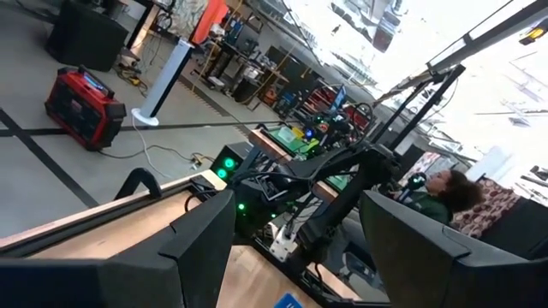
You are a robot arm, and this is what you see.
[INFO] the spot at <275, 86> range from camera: 5128mm.
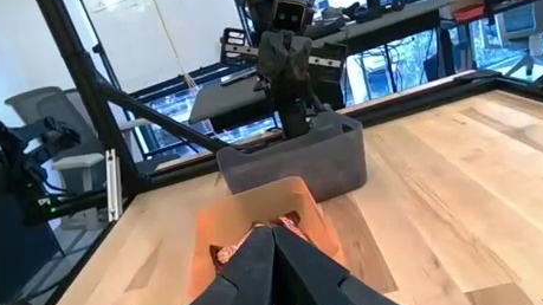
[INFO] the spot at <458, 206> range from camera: 423mm.
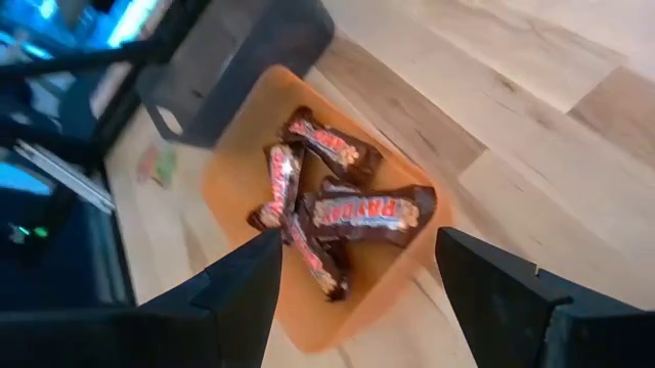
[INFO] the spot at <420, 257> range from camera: 204mm.
